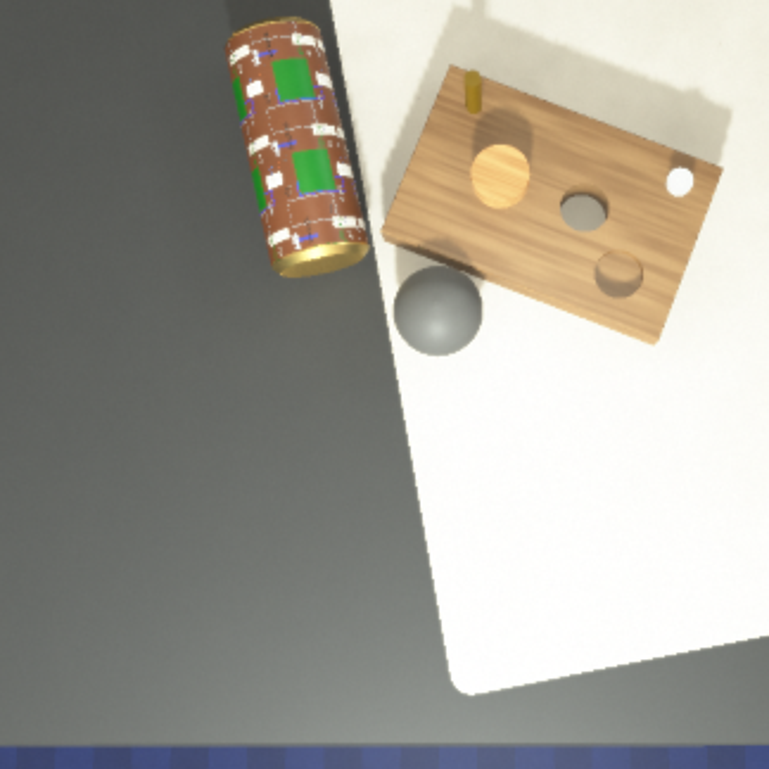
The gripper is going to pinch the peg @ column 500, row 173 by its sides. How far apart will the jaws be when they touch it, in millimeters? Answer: 31
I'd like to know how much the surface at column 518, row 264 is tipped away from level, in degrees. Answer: 0
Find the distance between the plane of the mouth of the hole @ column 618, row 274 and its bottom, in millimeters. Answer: 7
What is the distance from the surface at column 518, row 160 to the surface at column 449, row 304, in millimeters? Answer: 87
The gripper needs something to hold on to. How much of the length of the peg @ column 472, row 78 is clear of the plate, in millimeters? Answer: 48
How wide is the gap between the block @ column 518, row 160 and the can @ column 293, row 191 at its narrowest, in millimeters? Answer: 7
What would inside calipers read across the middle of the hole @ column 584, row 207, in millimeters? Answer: 27
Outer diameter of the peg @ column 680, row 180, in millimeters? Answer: 14
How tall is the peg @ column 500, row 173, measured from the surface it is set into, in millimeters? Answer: 15
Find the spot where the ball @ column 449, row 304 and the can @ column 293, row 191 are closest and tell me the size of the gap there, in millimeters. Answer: 26
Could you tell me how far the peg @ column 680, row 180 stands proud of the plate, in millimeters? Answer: 9
